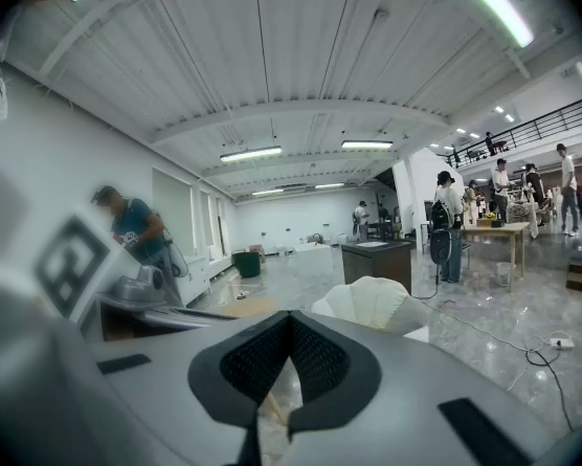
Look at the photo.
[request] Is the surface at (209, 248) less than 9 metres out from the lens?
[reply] yes
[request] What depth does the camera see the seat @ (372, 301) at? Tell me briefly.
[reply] Roughly 1.12 metres.
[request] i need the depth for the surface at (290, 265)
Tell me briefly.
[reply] Roughly 4.56 metres.
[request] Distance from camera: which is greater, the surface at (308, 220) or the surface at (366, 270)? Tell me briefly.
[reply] I'd go with the surface at (308, 220).
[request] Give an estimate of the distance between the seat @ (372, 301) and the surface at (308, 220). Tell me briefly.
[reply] That's roughly 4.19 metres.
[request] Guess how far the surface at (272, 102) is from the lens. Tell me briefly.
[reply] Estimated at 1.90 metres.
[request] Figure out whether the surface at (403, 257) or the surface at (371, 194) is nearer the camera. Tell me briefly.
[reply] It's the surface at (403, 257).
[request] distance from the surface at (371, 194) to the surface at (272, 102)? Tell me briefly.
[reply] That's roughly 4.45 metres.
